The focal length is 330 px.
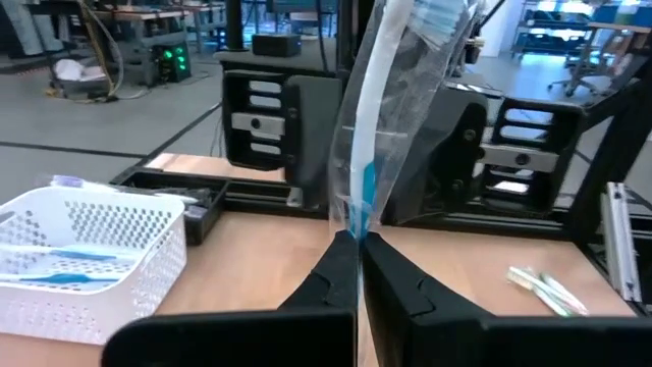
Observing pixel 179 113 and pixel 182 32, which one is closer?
pixel 179 113

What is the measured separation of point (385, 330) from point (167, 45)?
14.950 feet

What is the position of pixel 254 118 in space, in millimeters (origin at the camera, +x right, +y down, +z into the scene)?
(-42, -38, 186)

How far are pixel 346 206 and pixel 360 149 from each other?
2.0 centimetres

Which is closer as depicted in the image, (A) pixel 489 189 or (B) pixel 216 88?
(A) pixel 489 189

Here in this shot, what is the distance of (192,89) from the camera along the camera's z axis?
400.4cm

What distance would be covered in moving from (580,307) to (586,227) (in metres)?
0.156

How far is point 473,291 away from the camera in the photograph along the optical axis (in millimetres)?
398

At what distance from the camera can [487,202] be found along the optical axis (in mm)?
176

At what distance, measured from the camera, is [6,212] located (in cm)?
35.6

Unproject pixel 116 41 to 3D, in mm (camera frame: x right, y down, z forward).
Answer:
(-2340, -1602, 3599)

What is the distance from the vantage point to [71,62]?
348.3 cm

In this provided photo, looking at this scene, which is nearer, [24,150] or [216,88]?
[24,150]

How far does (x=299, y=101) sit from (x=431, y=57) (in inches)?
2.99

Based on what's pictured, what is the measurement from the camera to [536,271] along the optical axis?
433 mm

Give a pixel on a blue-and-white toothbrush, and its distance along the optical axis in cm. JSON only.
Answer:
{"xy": [367, 124], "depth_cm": 10.0}

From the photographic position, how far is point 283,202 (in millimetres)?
512

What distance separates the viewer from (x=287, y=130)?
0.536 feet
